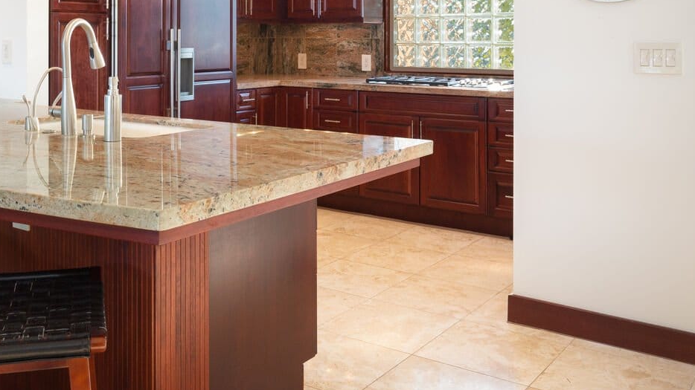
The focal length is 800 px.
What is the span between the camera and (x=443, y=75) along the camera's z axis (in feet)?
18.7

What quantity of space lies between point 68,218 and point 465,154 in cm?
358

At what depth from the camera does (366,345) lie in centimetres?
310

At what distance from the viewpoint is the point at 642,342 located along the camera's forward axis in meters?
3.13

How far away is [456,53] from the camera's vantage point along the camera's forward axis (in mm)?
5685

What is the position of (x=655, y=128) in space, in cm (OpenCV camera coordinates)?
(112, -25, 301)

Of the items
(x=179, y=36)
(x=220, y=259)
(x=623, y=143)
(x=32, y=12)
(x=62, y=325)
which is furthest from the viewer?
(x=179, y=36)

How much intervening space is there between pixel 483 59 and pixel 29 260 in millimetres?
4095

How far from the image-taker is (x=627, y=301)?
3.17 metres

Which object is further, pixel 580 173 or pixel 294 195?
pixel 580 173

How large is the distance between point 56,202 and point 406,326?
2063mm

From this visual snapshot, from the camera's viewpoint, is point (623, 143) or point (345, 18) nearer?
point (623, 143)

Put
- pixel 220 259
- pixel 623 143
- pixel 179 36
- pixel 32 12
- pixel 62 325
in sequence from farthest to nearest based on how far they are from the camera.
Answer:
pixel 179 36
pixel 32 12
pixel 623 143
pixel 220 259
pixel 62 325

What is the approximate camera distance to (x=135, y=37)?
435cm

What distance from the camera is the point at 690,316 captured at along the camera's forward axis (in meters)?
3.04

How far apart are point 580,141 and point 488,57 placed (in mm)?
2518

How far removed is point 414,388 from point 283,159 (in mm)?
1116

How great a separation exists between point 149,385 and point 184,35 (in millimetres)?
3216

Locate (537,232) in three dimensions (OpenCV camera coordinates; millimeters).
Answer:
(763, 146, 3345)

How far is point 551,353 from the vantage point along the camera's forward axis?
3108 mm

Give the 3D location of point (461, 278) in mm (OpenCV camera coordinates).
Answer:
(548, 402, 4012)

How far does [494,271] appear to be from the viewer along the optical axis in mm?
4147

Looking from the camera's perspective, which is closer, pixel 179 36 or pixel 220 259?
pixel 220 259
